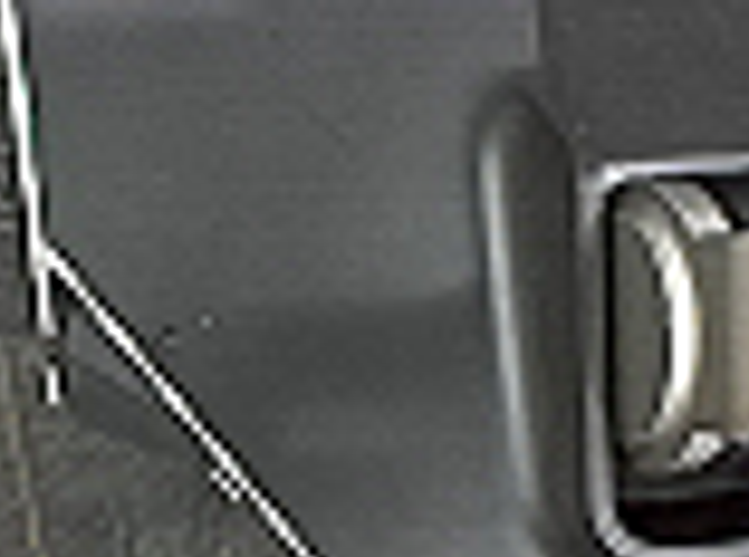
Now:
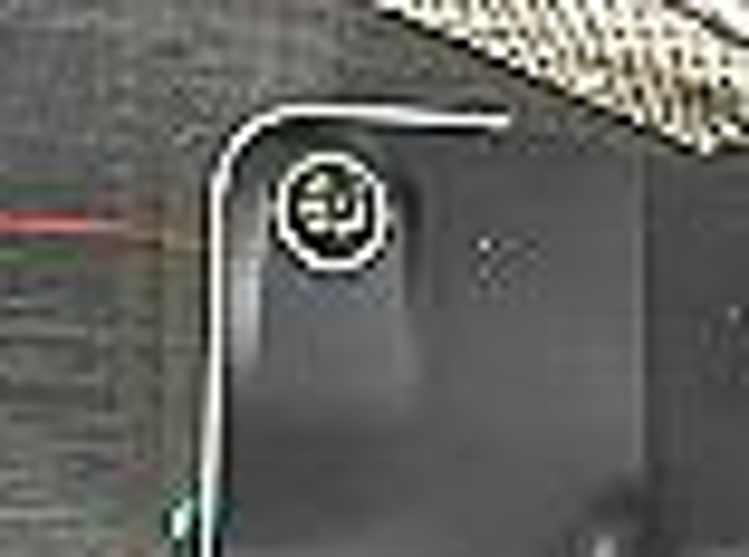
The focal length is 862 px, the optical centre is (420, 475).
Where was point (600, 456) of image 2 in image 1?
[480, 39]
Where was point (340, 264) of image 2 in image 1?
out of view
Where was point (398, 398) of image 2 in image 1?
out of view
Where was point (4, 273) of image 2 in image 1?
out of view
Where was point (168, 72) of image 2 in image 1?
out of view
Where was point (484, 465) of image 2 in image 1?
[341, 56]
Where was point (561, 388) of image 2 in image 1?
out of view
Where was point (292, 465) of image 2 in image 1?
[110, 66]
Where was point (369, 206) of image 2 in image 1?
out of view
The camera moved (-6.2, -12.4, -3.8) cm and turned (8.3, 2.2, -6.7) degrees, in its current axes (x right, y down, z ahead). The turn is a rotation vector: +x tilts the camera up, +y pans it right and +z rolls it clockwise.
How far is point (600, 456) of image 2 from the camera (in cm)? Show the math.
Match in image 1: (480, 39)
Lens distortion: small
With the camera's turn undone = (480, 39) rotated by (-8.3, -2.2, 6.7) degrees = (485, 194)
Shift in y = 194 - 456 = -262 px
Pixels from centre = 194 - 475 = -281 px
Depth = (focal length * move down - pixels from centre * move ahead) / shift = (862 * (-12.4) - (-281) * (-3.8)) / (-262) = (-10688.8 - 1067.8) / (-262) = -11756.6 / (-262) = 44.9 cm
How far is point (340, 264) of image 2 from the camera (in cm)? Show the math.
Match in image 1: out of view, so can't triangulate
Depth by eye ≈ 40.8 cm
